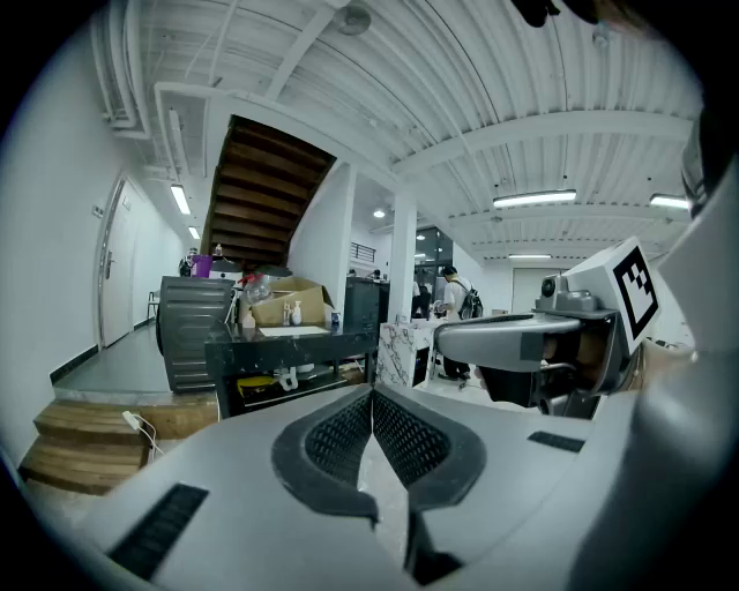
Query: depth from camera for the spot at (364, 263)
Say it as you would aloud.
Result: four hundred sixty-five centimetres
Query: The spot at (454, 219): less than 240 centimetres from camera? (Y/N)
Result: N
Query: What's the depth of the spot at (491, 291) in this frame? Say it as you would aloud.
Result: five hundred forty centimetres
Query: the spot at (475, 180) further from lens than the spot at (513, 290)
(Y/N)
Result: N
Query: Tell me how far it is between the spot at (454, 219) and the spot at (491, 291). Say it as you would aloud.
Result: three hundred forty-five centimetres
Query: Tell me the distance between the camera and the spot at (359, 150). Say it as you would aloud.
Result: one hundred sixty-three centimetres
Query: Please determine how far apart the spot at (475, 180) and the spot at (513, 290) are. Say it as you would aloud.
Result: four hundred sixty-one centimetres
